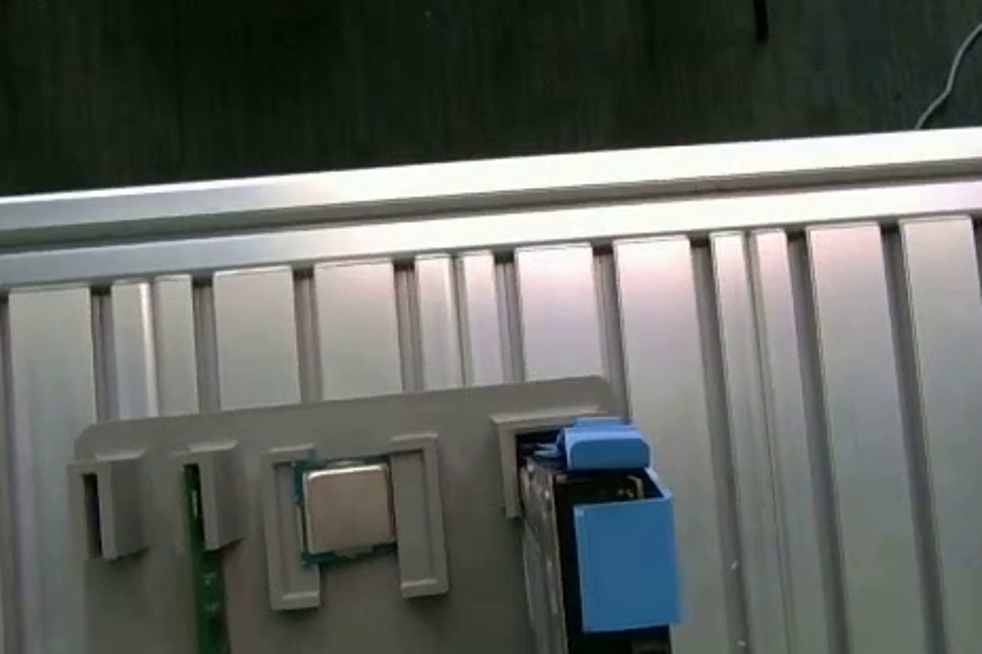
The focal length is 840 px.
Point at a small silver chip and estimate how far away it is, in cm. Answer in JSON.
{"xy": [350, 513], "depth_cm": 30.7}
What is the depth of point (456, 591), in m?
0.316
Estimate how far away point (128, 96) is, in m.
1.130
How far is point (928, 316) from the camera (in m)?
0.340
